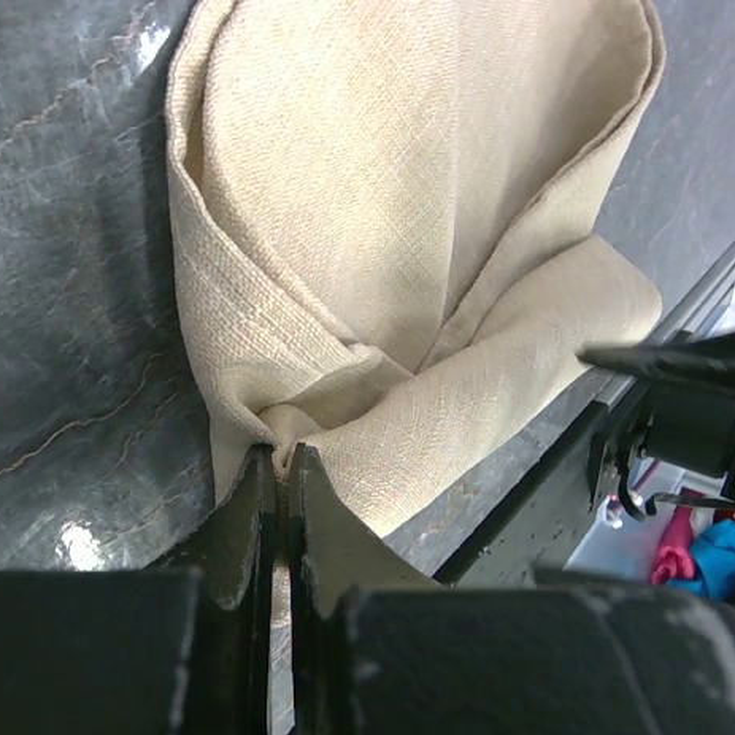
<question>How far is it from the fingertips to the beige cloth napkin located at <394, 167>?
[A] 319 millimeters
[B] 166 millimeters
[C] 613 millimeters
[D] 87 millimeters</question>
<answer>D</answer>
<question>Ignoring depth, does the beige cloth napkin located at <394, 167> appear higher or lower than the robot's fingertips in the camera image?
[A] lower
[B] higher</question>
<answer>B</answer>
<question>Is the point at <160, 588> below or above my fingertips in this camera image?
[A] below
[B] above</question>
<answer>A</answer>
